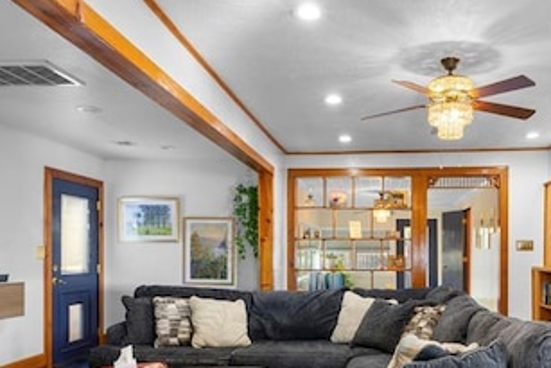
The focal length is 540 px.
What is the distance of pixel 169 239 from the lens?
7.12 m

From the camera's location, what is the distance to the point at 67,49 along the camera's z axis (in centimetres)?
360

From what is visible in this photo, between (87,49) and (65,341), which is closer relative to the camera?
(87,49)

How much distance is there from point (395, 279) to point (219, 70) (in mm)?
3594

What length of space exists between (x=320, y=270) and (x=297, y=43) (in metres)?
3.72

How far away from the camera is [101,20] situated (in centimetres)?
274

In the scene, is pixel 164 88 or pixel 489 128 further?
pixel 489 128

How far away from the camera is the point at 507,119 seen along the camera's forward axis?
513 cm

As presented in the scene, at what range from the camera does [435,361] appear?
6.23 ft

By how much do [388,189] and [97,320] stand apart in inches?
157

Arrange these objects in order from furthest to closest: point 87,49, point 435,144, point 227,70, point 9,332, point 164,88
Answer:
point 435,144 > point 9,332 > point 227,70 > point 164,88 > point 87,49

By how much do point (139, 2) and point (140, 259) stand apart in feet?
14.8

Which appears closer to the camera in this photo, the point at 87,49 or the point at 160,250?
the point at 87,49

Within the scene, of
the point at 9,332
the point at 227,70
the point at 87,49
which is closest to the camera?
the point at 87,49

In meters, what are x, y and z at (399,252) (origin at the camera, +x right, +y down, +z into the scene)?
(1.57, 0.86, 6.57)

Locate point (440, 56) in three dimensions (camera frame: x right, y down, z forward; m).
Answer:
(1.14, -0.86, 3.70)

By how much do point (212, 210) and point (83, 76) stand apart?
10.6ft

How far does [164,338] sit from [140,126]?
82.4 inches

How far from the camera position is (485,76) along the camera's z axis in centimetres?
403

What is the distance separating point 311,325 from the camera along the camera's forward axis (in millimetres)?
4712

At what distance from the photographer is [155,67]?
331 centimetres

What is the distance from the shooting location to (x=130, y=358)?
10.1ft

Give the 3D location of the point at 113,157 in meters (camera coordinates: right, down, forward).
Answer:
(-1.93, -0.28, 7.15)
